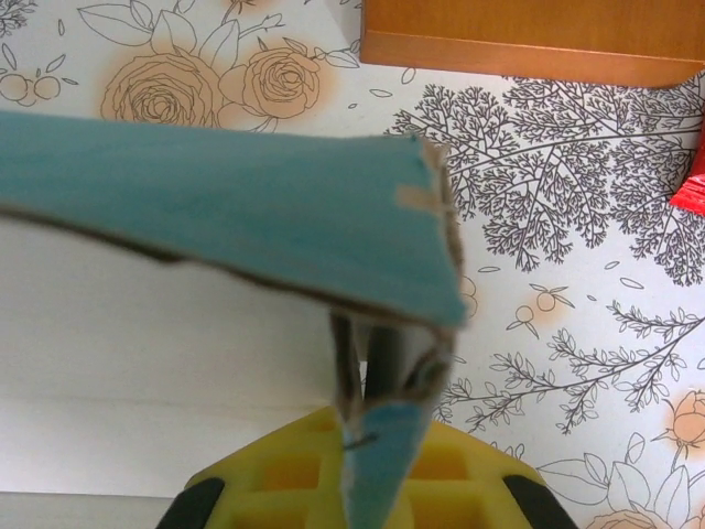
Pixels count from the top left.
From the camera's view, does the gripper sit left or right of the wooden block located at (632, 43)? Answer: left
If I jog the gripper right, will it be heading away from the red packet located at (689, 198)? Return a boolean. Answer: false
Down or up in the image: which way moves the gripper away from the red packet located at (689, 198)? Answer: down
